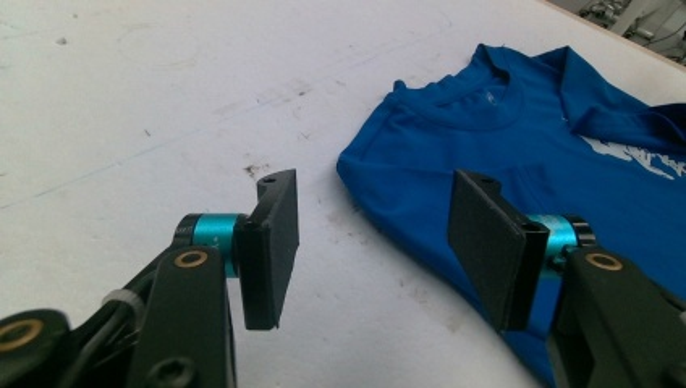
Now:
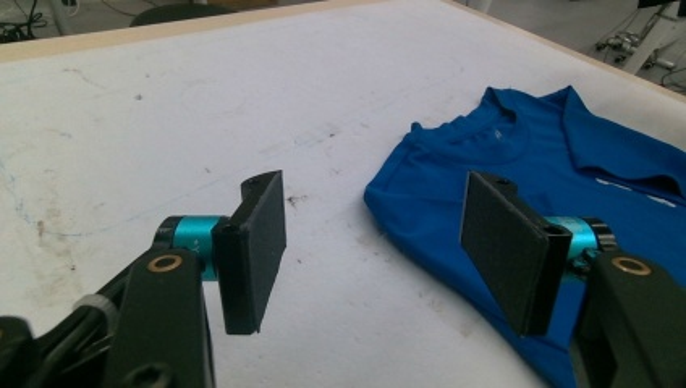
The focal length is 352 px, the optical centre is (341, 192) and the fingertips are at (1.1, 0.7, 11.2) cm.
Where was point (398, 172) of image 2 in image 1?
[377, 137]
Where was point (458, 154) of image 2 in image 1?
[446, 118]
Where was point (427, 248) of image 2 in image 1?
[410, 228]
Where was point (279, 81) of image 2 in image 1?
[241, 30]
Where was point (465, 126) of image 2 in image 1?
[453, 87]
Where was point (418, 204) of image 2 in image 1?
[400, 175]
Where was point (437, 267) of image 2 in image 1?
[421, 251]
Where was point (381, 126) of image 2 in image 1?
[359, 85]
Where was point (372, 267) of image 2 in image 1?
[346, 251]
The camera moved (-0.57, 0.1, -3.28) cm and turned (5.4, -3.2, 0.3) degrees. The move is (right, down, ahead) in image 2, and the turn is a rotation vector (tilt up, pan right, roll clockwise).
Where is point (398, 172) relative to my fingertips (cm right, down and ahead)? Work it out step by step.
Same point in image 1: (377, 137)
Lens distortion: small
With the camera's turn undone = (377, 137) rotated by (-5.4, 3.2, -0.3) degrees = (396, 170)
Disparity in x = 396 - 398 = -2 px, too small to triangulate
Estimated depth ≈ 24.2 cm
Right of the camera = (x - centre x) · depth / focal length = (398 - 341) · 24.2 / 352 = 3.9 cm
Down from the camera = (y - centre y) · depth / focal length = (172 - 192) · 24.2 / 352 = -1.4 cm
From the fingertips = (right, down, depth) - fingertips = (3.9, -1.4, 24.2) - (1.1, 0.7, 11.2) = (2.8, -2.1, 13.0) cm
If I closed now, would that point be between the fingertips? no
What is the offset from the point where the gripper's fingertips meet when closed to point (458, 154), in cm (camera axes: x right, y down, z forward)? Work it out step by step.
Same point in image 1: (446, 118)
Lens distortion: small
With the camera's turn undone = (446, 118) rotated by (-5.4, 3.2, -0.3) degrees = (466, 150)
Disparity in x = 466 - 458 = 8 px, too small to triangulate
Estimated depth ≈ 26.5 cm
Right of the camera = (x - centre x) · depth / focal length = (458 - 341) · 26.5 / 352 = 8.8 cm
Down from the camera = (y - centre y) · depth / focal length = (154 - 192) · 26.5 / 352 = -2.9 cm
From the fingertips = (right, down, depth) - fingertips = (8.8, -2.9, 26.5) - (1.1, 0.7, 11.2) = (7.7, -3.6, 15.3) cm
If I closed now, would that point be between the fingertips? no
